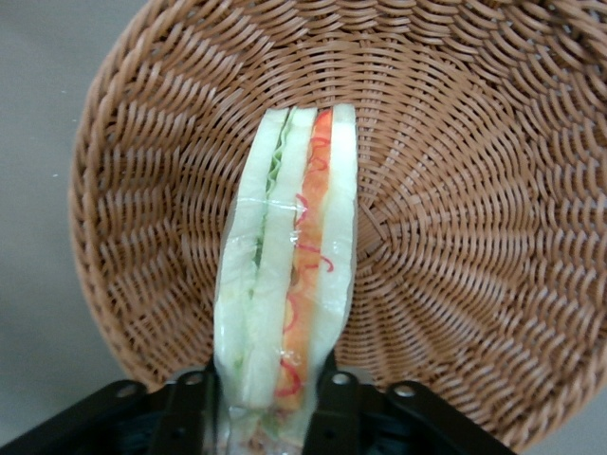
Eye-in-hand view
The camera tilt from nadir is 14 degrees.
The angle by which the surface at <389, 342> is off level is 2 degrees.
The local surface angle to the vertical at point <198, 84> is 29 degrees.
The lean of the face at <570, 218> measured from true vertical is 26 degrees.
